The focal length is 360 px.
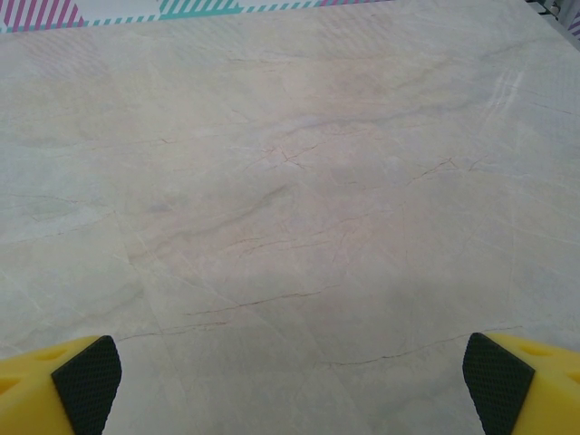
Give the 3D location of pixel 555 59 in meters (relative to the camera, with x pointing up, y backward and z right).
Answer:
(0.125, -0.277, 0.212)

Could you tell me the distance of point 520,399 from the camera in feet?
0.237

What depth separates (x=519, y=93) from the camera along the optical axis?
0.831 ft

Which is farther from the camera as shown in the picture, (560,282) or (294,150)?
(294,150)

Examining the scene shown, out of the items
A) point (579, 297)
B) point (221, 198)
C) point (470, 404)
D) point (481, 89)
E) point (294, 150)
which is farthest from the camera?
point (481, 89)

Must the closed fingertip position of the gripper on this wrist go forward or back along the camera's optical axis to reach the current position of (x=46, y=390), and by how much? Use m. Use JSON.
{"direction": "back", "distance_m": 0.025}

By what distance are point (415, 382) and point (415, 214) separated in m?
0.088

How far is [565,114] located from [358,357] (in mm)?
221

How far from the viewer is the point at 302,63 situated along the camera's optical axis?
0.959 feet

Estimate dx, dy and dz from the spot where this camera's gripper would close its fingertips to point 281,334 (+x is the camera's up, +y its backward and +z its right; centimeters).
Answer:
(-1.6, -6.5, -0.3)

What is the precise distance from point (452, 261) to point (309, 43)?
9.13 inches

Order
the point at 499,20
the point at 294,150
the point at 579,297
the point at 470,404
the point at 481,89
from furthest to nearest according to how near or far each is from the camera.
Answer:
the point at 499,20 → the point at 481,89 → the point at 294,150 → the point at 579,297 → the point at 470,404

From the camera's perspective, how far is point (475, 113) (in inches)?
9.56

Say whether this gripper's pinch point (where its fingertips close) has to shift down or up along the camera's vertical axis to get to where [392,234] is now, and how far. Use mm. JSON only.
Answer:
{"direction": "up", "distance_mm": 27}

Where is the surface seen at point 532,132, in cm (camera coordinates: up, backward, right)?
(5.6, -22.8, 15.9)

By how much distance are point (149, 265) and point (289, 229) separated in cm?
7.5

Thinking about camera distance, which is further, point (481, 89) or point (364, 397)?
point (481, 89)

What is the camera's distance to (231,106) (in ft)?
0.863

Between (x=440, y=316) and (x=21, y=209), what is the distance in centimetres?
24.0

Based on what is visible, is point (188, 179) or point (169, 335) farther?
point (188, 179)

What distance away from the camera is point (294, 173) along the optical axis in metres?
0.218

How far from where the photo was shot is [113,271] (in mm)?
183

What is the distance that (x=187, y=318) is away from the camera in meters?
0.165

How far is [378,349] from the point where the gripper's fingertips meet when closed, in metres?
0.073

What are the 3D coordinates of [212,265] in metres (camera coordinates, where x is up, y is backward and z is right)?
(-0.024, -0.181, -0.037)

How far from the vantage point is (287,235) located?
190 mm

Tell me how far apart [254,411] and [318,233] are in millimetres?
90
